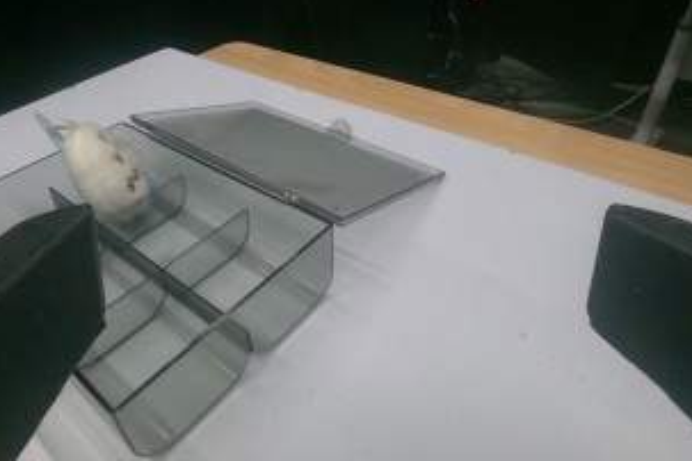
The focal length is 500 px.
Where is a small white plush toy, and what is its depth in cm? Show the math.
Position in the image: (99, 158)
Edge pixels: (79, 123), (125, 207)
Size in pixels = √((125 − 79)² + (207 − 123)²) = 96 px
Real size ≈ 5.9 cm
Depth = focal length × real size ÷ size in pixels = 500 × 5.9 ÷ 96 = 30.7 cm
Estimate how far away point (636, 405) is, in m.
0.20
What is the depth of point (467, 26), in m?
2.00
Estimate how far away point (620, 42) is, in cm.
157.6
